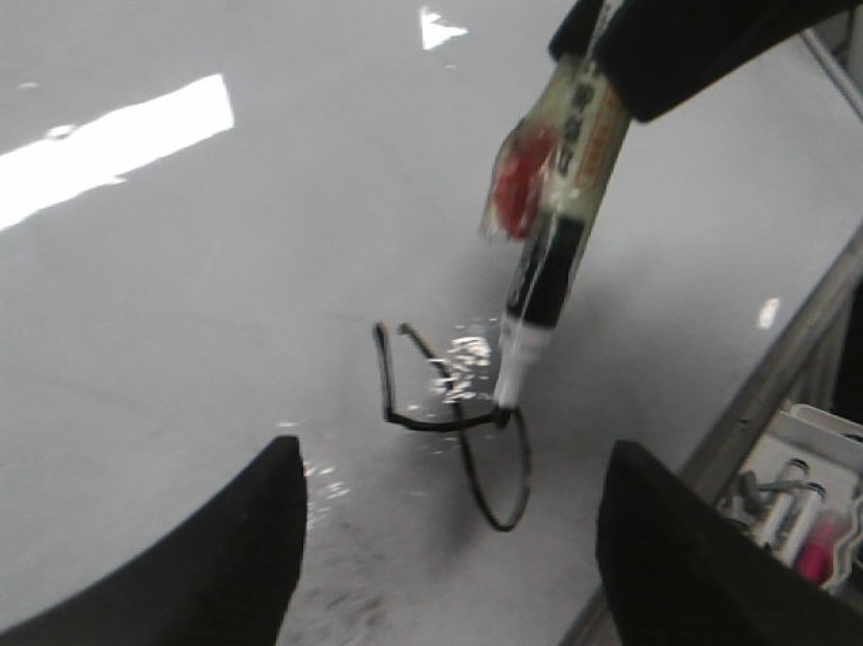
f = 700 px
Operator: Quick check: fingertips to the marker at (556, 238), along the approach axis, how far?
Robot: 0.061 meters
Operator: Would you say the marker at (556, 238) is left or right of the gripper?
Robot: right
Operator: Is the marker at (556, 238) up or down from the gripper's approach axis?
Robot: up
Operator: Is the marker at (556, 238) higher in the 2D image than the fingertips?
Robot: yes
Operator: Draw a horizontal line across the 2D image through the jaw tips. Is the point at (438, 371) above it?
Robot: yes
